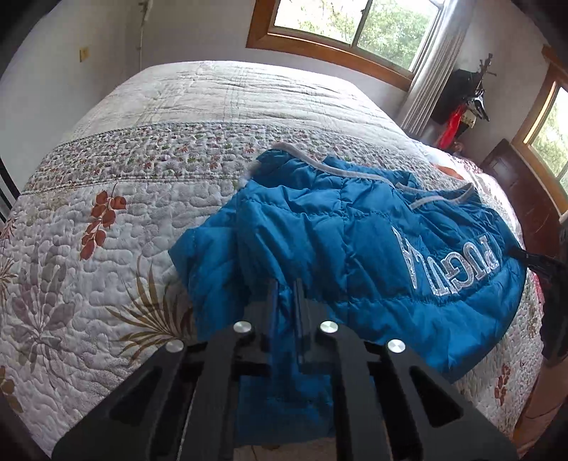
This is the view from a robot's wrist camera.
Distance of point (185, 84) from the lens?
477 mm

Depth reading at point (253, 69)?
650 mm

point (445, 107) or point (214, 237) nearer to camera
point (214, 237)

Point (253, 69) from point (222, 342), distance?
886 mm

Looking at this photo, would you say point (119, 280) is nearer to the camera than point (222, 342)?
no

